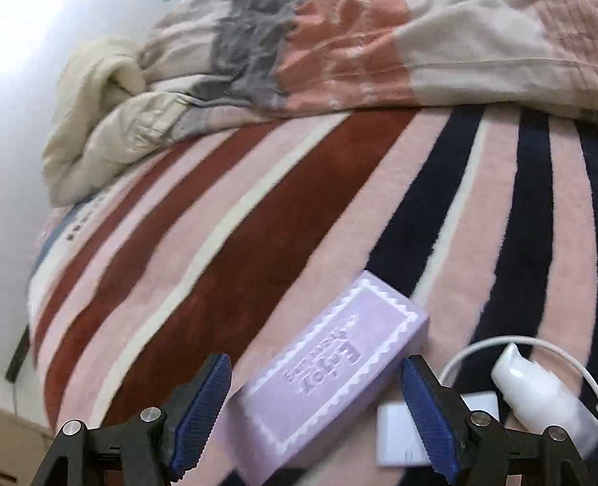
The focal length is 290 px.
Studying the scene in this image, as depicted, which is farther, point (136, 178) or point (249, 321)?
point (136, 178)

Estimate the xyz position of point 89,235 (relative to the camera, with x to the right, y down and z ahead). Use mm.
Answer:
(-316, -22, 361)

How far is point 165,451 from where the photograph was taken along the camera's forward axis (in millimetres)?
57

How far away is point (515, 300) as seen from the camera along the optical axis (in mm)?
114

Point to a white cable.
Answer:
[589,377]

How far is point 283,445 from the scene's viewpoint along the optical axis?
0.286 ft

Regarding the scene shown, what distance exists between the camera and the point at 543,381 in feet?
0.243

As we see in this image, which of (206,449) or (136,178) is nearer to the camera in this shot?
(206,449)

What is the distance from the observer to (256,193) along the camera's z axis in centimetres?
24.5

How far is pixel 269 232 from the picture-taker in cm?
20.7

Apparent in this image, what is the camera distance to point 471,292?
0.127 meters

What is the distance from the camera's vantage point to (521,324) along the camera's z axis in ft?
0.348

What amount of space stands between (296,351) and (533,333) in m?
0.113

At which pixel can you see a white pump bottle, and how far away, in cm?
(546,403), 6.8 cm

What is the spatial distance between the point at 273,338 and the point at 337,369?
2.26 inches

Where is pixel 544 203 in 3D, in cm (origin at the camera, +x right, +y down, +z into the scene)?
(16.0, -3.3, 14.2)

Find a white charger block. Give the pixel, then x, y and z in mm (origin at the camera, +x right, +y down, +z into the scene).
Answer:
[401,441], at (40, 76, 90)

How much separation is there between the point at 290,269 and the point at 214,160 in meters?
0.209

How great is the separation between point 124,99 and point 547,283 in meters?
0.654

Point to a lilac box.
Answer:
(330,377)

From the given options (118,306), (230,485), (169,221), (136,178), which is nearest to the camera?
(230,485)
